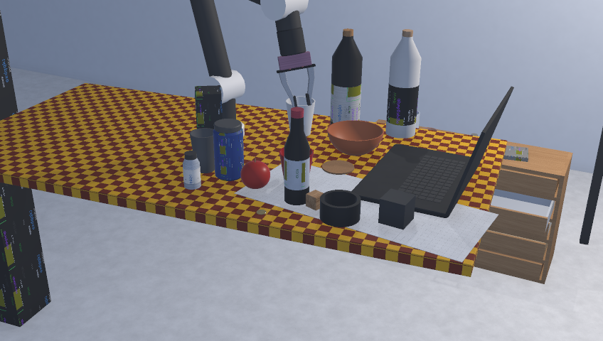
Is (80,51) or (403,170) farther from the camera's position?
(80,51)

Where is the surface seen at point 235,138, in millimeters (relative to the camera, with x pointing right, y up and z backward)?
(-163, 80, -1692)

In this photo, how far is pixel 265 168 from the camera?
1674 millimetres

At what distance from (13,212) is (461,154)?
5.365 feet

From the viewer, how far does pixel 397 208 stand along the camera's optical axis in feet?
4.93

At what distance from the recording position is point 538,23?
3.81 m

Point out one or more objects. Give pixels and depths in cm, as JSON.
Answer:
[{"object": "bottle", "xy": [346, 79], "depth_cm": 194.3}]

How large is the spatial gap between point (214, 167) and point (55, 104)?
77.9 centimetres

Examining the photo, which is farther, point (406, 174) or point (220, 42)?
point (220, 42)

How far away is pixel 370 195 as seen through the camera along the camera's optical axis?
1.65 meters

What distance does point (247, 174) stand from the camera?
1.66 meters

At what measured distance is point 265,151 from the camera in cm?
191.6

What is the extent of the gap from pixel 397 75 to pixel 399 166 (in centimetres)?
29.9

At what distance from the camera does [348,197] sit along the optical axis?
158.2cm

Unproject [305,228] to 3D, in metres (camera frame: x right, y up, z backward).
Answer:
(0.009, -0.129, -1.521)

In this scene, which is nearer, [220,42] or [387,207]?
[387,207]

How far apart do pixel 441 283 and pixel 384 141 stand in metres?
1.17

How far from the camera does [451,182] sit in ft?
5.61
